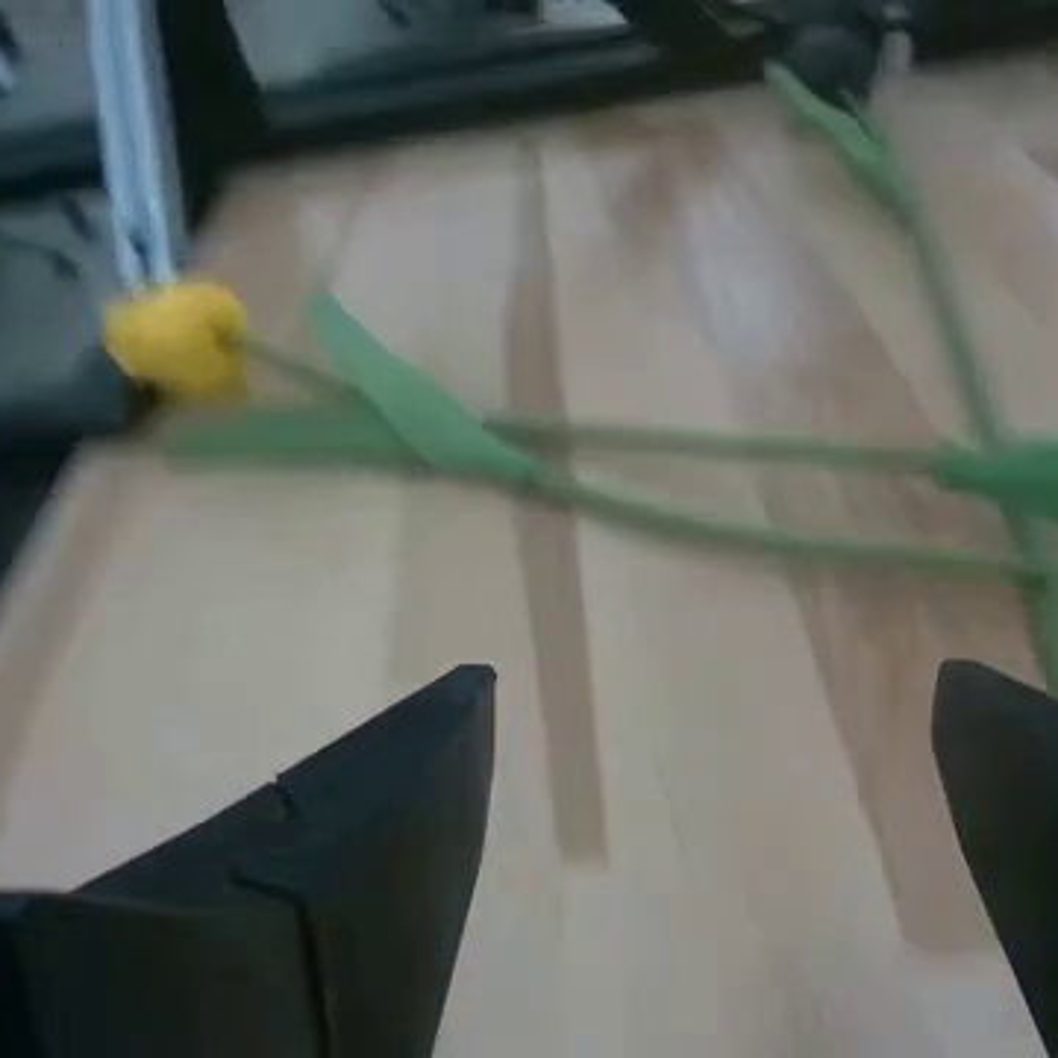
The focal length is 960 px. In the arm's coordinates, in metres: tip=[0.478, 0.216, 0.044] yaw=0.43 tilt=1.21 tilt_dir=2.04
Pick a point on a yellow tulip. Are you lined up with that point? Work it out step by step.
Yellow tulip: at (177, 333)
Where the gripper would land if lowered straight down: (733, 936)
Offset right in the picture ≈ -0.145 m
Offset up in the picture ≈ 0.175 m
Picture right, in the arm's axes = (cos(yaw), sin(yaw)) = (cos(0.43), sin(0.43)) = (0.909, 0.417)
Picture up, in the arm's axes = (-sin(yaw), cos(yaw)) = (-0.417, 0.909)
Move = offset right × picture right + offset up × picture up = -0.145 × (0.909, 0.417) + 0.175 × (-0.417, 0.909) = (-0.205, 0.099) m
New position = tip + move = (0.478, 0.216) + (-0.205, 0.099) = (0.273, 0.315) m
Length of the move = √((-0.205)² + 0.099²) = 0.228 m
Lined up (within 0.02 m)? 0.228 ≥ 0.02, so no
